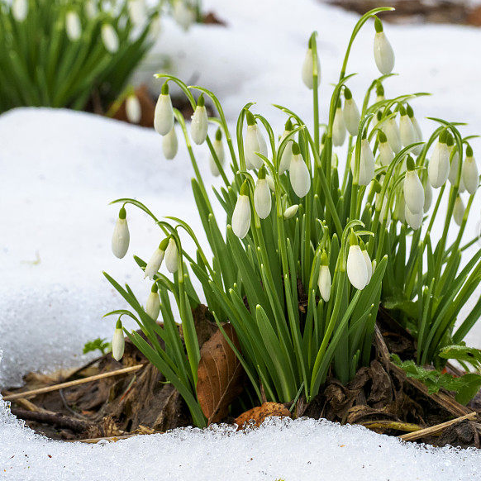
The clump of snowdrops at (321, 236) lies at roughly 46.1cm from the camera.
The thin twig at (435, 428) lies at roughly 45.0cm from the camera.
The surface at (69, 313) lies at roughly 55.5cm from the camera.
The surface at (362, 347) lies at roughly 45.7cm from the camera.
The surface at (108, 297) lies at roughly 56.5cm from the camera.
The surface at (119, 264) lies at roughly 59.1cm from the camera.
